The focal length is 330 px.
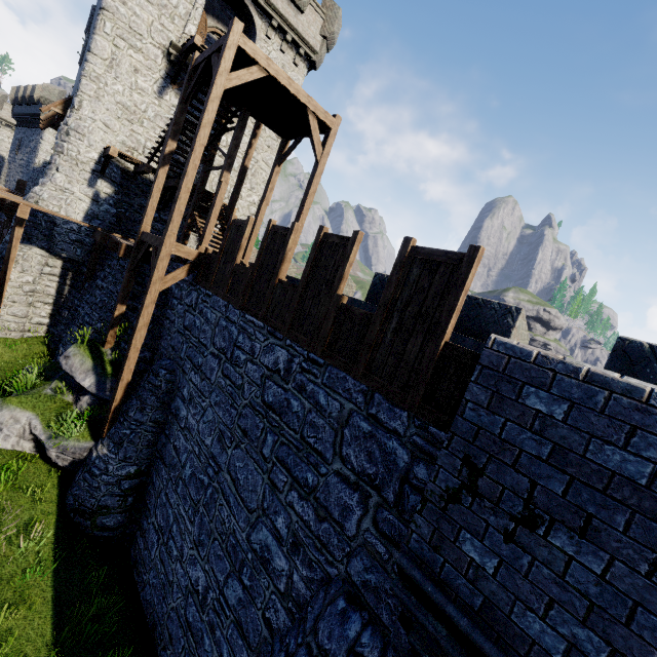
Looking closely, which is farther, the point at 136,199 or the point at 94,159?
the point at 136,199

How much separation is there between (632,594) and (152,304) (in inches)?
407

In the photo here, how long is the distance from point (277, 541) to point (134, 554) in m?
6.70

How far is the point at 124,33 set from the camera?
1465 centimetres

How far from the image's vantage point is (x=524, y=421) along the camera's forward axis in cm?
296

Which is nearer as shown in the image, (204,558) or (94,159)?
(204,558)

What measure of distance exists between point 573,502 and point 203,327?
8542 millimetres

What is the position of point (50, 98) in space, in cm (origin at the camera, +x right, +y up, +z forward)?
(-2704, 2244, 3198)

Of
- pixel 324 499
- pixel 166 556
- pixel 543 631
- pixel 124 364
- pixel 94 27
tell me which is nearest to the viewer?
pixel 543 631

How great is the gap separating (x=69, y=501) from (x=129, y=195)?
45.3ft

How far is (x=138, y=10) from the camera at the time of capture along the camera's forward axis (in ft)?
48.2

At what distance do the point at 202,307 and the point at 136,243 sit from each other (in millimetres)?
4187

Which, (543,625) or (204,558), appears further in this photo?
(204,558)

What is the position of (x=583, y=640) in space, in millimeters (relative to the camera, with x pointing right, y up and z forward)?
(1887, -2304, 2430)

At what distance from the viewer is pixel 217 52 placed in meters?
9.34

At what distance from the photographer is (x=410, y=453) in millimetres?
4176

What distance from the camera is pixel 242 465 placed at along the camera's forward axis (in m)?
6.61

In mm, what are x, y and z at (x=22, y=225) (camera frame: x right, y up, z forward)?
(-11711, 3943, 12555)

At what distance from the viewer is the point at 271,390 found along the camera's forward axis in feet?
21.1

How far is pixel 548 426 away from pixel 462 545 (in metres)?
1.40

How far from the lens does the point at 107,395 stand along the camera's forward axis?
10.6 m

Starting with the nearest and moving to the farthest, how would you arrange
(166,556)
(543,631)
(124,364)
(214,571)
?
(543,631), (214,571), (166,556), (124,364)

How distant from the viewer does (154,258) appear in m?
9.71
